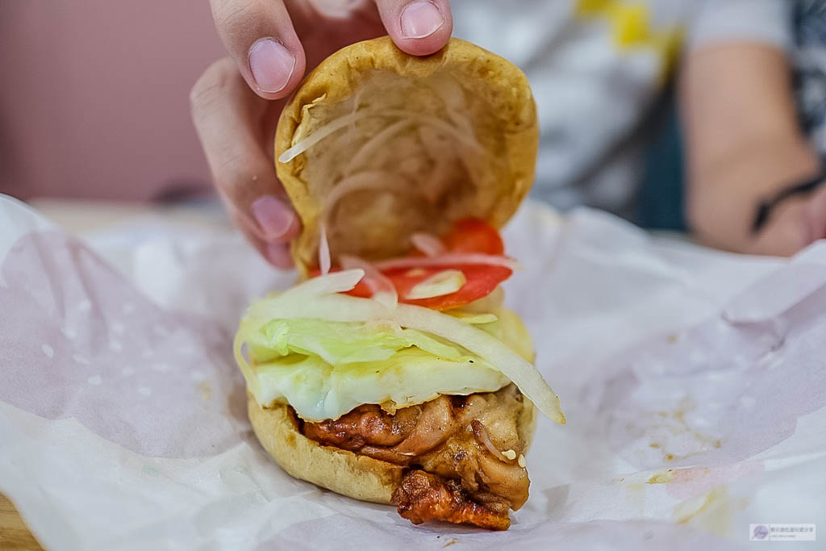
Could you figure out which of the fried chicken patty and the top bun near <404, 145> is farther away? Use a full sentence.
In this photo, of the fried chicken patty and the top bun near <404, 145>, the more distant one is the top bun.
Determine whether the bottom bun near <337, 459> is positioned at a distance of less than 20 inches from the camera. (Y/N)
Y
Work out how far the shredded onion near <406, 319> is from the camera's viewpoint. Use a full sentence.
As far as I can tell, the shredded onion near <406, 319> is 11 inches from the camera.
Give me the range from the camera to the burger near <403, 288>. Use a full sentence.
Looking through the camera, the burger near <403, 288> is about 12 inches away.
Find the depth of the surface at <123, 356>. Use a full sentence.
The surface at <123, 356> appears at a camera distance of 12 inches.
Looking from the camera, how much further away is the surface at <396, 208> than the surface at <86, 450>? Use a full sentence.
The distance from the camera to the surface at <396, 208> minus the distance to the surface at <86, 450> comes out to 3 inches.
From the camera, how far is the green lettuce? Use a full sentence.
The depth of the green lettuce is 11 inches.
Taking depth into account, what's the distance between the top bun near <404, 145> and the shredded onion near <406, 319>? Use a full sentence.
The top bun near <404, 145> and the shredded onion near <406, 319> are 3 inches apart.
